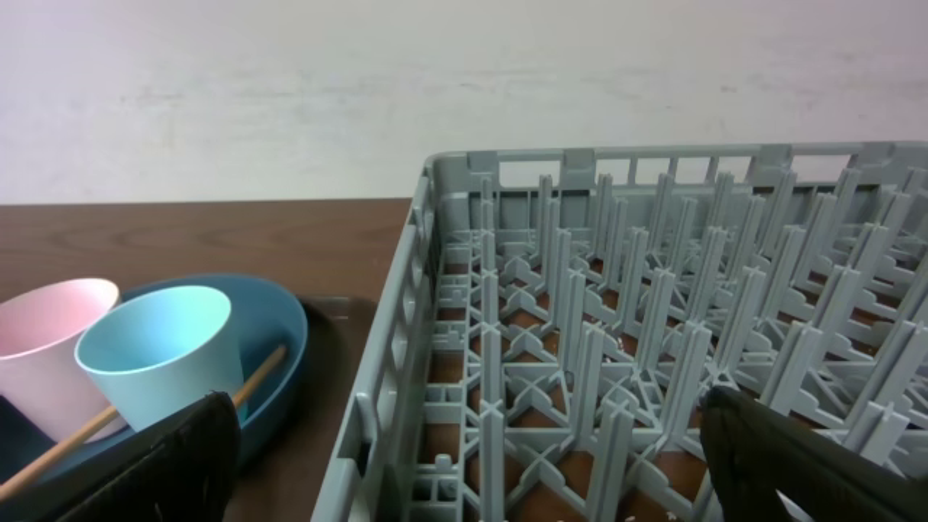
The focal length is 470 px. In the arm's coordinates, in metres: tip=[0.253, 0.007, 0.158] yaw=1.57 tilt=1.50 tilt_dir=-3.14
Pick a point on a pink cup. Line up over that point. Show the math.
Pink cup: pixel (47, 316)
Spot straight below the gripper: below the picture
Offset right in the picture ≈ -0.270 m
Offset up in the picture ≈ 0.175 m
Picture right, in the arm's axes = (cos(yaw), sin(yaw)) = (cos(1.57), sin(1.57)) = (0.001, 1.000)
Picture up, in the arm's axes = (-sin(yaw), cos(yaw)) = (-1.000, 0.001)
Move = offset right · picture right + offset up · picture up = -0.270 · (0.001, 1.000) + 0.175 · (-1.000, 0.001) = (-0.175, -0.270) m
Target = tip + move = (0.253, 0.007) + (-0.175, -0.270) = (0.078, -0.263) m
Distance to move = √((-0.175)² + (-0.270)²) = 0.322 m
Lined up before moving (within 0.02 m)? 0.322 ≥ 0.02, so no
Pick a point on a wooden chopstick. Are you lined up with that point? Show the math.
Wooden chopstick: pixel (65, 447)
Spot straight below the gripper: below the picture
Offset right in the picture ≈ -0.212 m
Offset up in the picture ≈ 0.097 m
Picture right, in the arm's axes = (cos(yaw), sin(yaw)) = (cos(1.57), sin(1.57)) = (0.001, 1.000)
Picture up, in the arm's axes = (-sin(yaw), cos(yaw)) = (-1.000, 0.001)
Move = offset right · picture right + offset up · picture up = -0.212 · (0.001, 1.000) + 0.097 · (-1.000, 0.001) = (-0.097, -0.212) m
Target = tip + move = (0.253, 0.007) + (-0.097, -0.212) = (0.156, -0.205) m
Distance to move = √((-0.097)² + (-0.212)²) = 0.233 m
Lined up (within 0.02 m)? 0.233 ≥ 0.02, so no
